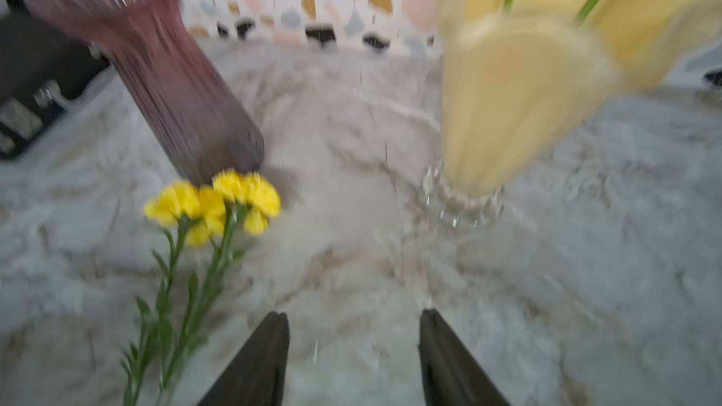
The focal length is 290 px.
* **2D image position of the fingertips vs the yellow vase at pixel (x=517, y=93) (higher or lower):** lower
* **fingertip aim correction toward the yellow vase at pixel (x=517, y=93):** 8.8cm to the right, 4.9cm up
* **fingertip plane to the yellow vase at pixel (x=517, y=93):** 9.3cm
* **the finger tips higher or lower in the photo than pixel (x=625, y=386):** higher
